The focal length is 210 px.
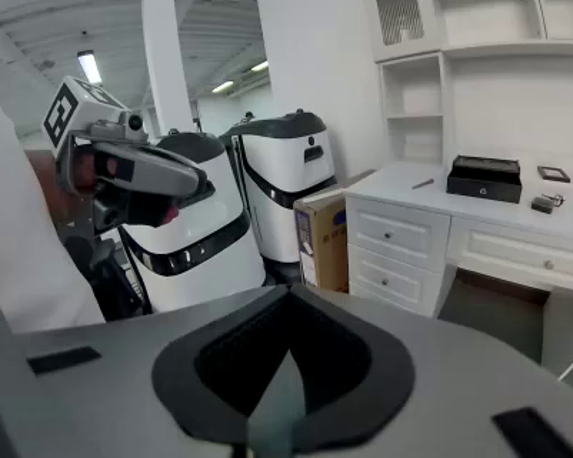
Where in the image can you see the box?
(486, 176)

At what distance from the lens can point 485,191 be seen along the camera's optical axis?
0.514 meters

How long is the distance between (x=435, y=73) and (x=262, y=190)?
3.532 feet

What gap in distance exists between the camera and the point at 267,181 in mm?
1118

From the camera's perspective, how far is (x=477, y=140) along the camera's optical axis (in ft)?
2.463

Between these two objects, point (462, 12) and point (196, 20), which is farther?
point (196, 20)

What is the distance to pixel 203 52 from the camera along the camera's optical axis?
271.0cm

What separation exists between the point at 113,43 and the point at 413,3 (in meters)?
3.324

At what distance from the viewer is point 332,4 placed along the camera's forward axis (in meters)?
0.873

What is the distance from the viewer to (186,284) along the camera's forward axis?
0.803 meters

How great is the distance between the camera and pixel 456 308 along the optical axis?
3.470 ft

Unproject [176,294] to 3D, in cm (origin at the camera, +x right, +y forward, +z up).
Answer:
(-42.4, 80.2, -26.7)

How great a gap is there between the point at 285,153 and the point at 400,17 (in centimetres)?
82.9

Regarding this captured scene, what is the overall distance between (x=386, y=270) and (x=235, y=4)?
2904 mm

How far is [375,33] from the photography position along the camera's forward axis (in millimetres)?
650

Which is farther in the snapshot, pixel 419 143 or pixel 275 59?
pixel 275 59

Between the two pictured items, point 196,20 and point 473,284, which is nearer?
point 473,284

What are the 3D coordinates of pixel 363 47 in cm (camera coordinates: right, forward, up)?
(44.4, 91.1, 100.8)
